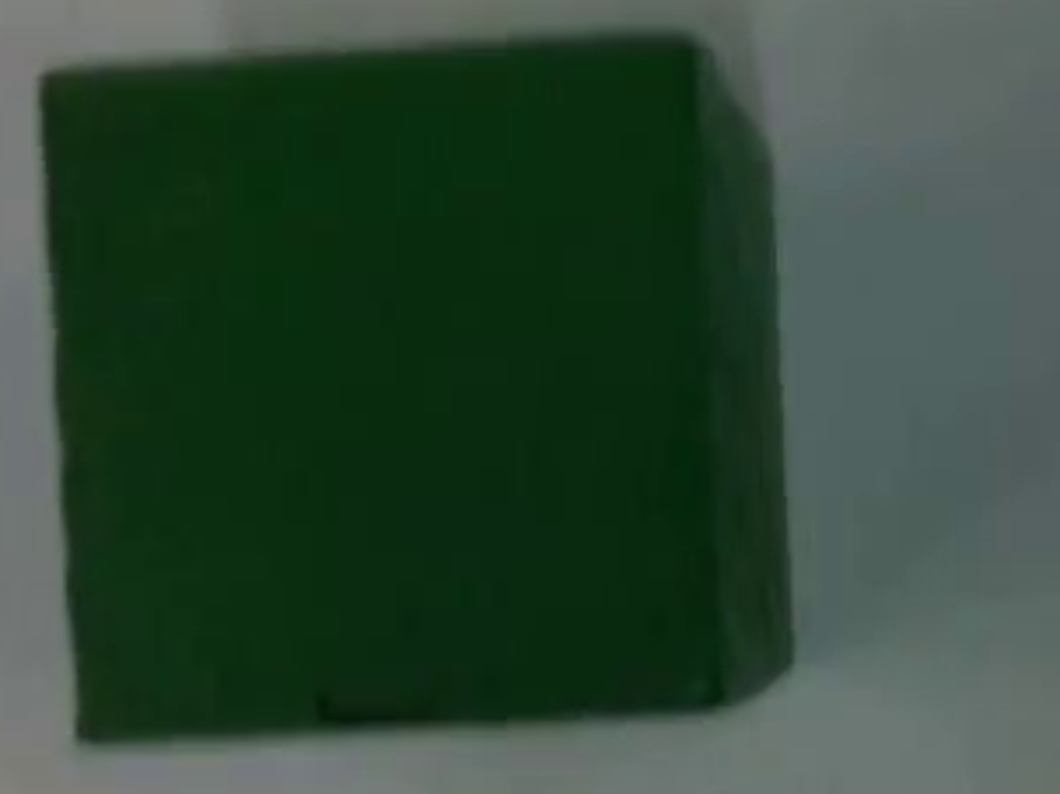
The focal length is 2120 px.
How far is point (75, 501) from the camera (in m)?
0.167
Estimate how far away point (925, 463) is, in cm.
20.9
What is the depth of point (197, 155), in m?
0.165
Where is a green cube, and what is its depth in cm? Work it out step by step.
Location: (418, 372)
Opposite edges: (401, 52), (437, 719)
Apparent size = sqrt((437 - 401)^2 + (719 - 52)^2) = 668 px
True size ≈ 5.1 cm
Distance = focal length * true size / apparent size = 2120 * 5.1 / 668 = 16.2 cm
